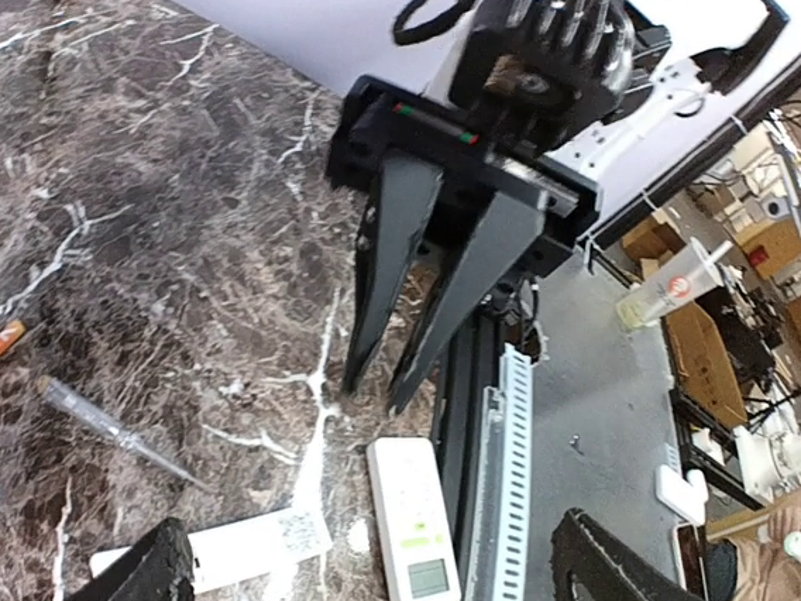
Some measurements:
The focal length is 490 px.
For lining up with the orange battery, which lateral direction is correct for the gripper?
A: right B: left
B
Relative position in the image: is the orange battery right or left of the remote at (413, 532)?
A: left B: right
A
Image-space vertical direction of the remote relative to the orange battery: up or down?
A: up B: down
B
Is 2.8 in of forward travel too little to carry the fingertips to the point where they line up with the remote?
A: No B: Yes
B
